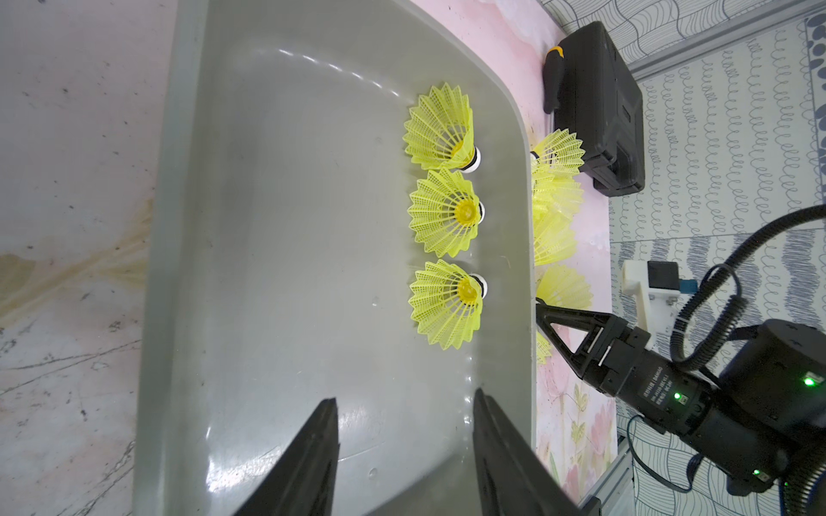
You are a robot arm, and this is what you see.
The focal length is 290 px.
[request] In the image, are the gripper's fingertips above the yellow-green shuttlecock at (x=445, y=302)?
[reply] No
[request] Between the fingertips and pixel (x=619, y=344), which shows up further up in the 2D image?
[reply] Pixel (x=619, y=344)
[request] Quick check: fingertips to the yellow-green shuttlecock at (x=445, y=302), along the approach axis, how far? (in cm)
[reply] 14.7 centimetres
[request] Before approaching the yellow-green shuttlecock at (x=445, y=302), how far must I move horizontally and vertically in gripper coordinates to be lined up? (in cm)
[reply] Right 3.4 centimetres and down 6.5 centimetres
